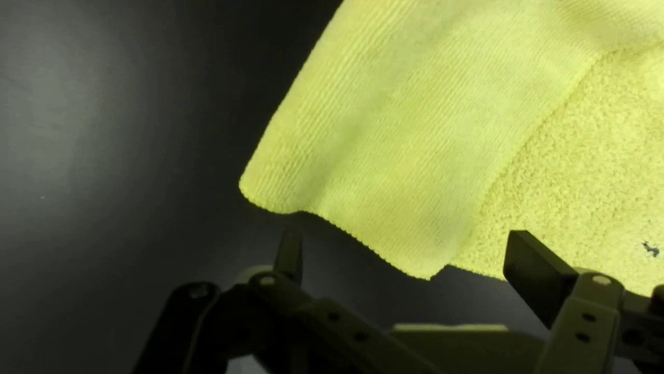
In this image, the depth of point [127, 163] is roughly 17.6 centimeters.
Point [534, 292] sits 13.7 centimeters from the camera.
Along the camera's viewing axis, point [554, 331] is 8.7 centimeters out.
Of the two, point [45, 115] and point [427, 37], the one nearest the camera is point [427, 37].
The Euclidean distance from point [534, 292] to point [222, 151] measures 13.9 centimeters.
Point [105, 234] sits 18.4 centimeters from the camera.
